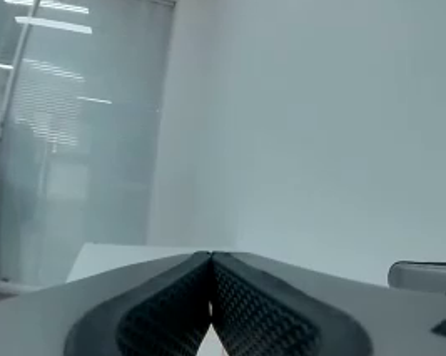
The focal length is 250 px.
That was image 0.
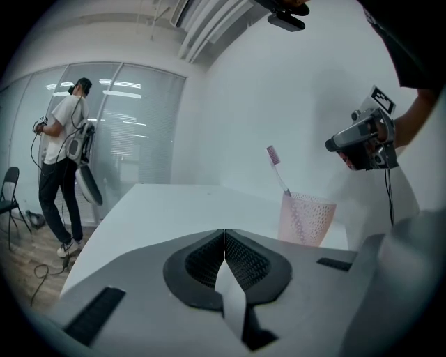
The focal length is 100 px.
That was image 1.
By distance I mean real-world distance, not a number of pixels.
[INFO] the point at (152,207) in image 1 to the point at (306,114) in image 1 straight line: 72 centimeters
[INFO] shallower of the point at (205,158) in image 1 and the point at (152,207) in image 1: The point at (152,207) in image 1
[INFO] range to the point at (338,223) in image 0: 61 centimeters
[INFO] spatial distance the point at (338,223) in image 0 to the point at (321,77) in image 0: 41 centimeters
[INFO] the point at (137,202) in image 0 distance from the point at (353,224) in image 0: 148 centimeters
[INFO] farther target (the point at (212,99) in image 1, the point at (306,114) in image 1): The point at (212,99) in image 1
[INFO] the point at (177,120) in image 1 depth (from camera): 133 centimeters
